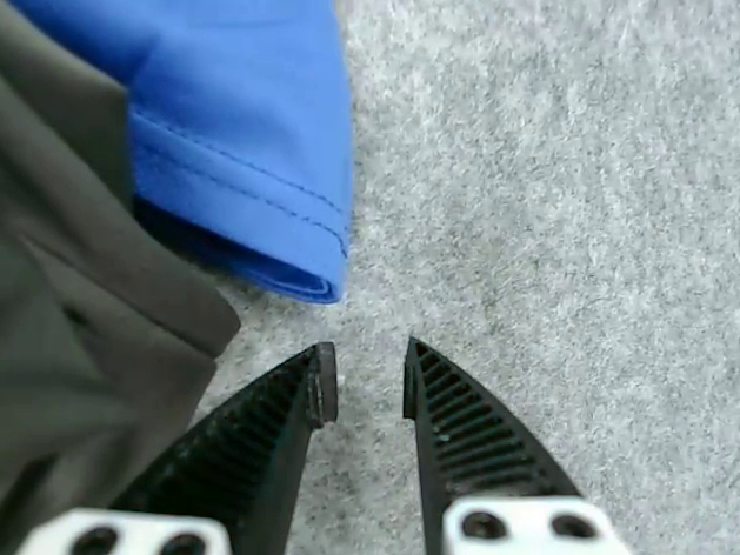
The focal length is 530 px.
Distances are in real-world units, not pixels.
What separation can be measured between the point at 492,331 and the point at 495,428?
76 mm

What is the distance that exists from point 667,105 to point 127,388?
0.185m

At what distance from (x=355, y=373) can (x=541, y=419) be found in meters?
0.070

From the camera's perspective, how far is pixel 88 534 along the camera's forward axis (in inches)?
2.76

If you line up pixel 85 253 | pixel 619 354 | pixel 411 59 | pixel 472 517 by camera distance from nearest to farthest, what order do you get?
pixel 472 517 < pixel 85 253 < pixel 411 59 < pixel 619 354

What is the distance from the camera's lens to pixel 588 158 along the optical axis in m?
0.174

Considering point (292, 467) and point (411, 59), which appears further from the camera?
point (411, 59)

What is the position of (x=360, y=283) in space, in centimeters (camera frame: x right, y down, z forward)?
(-0.3, 0.2, 15.0)

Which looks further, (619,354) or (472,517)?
(619,354)

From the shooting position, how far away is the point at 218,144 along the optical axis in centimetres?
10.8

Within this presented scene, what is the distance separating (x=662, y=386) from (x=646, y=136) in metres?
0.090

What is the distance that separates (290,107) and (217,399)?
0.251 ft

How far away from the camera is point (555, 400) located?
7.18 inches

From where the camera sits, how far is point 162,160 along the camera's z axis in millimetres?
108

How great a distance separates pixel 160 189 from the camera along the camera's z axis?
11.0 centimetres

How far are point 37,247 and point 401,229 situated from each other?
0.295 feet

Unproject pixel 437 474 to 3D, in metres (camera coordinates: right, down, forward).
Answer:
(0.011, 0.031, 0.086)

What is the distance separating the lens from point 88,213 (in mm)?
96

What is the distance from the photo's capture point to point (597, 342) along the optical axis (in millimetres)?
186

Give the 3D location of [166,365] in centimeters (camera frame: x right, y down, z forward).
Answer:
(-4.4, 1.9, 11.4)

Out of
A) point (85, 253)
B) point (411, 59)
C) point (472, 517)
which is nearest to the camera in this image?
point (472, 517)

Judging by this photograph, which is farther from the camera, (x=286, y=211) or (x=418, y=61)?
(x=418, y=61)

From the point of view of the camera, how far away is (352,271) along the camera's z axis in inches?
5.85
